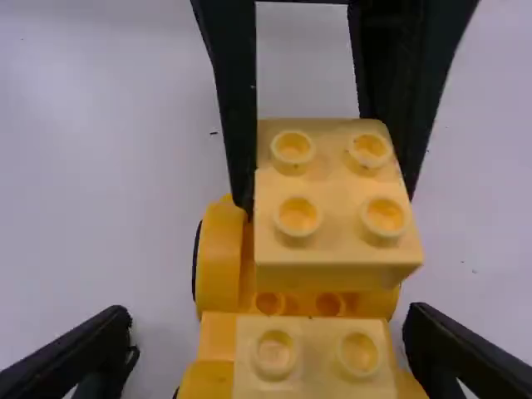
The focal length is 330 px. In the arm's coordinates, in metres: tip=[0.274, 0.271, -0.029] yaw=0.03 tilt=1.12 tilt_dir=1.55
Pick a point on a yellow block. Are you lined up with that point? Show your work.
Yellow block: at (332, 179)
Spot straight below the gripper: (269, 322)
Gap right in the image ≈ 0.009 m
Gap up in the image ≈ 0.016 m
Image right, in the arm's axes = (cos(yaw), sin(yaw)) = (cos(0.03), sin(0.03)) = (1.000, 0.030)
Image up, in the arm's axes = (-sin(yaw), cos(yaw)) = (-0.030, 1.000)
Move = gap right × image right + gap up × image up = 0.009 × (1.000, 0.030) + 0.016 × (-0.030, 1.000) = (0.009, 0.016) m
Goal = tip + move = (0.274, 0.271) + (0.009, 0.016) = (0.283, 0.287) m
Length of the move = √(0.009² + 0.016²) = 0.018 m
Lined up (within 0.02 m)? 0.018 < 0.02, so yes
